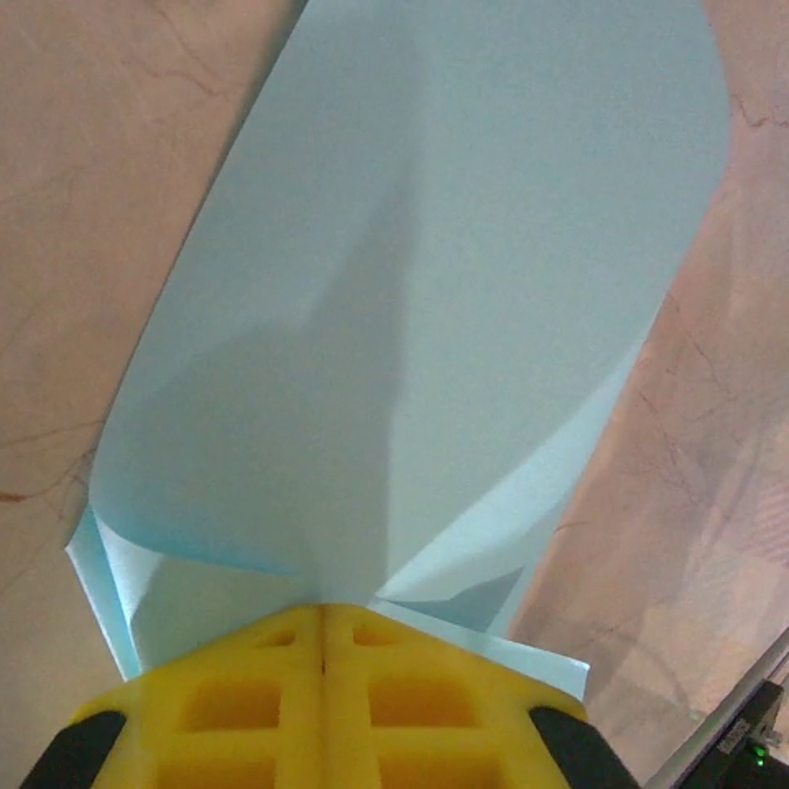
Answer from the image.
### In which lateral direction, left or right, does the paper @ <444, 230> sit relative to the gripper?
Should be right.

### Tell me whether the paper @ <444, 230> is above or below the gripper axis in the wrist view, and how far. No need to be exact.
Estimate: 5 centimeters up.

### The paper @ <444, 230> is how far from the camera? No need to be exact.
Depth: 9 centimeters.

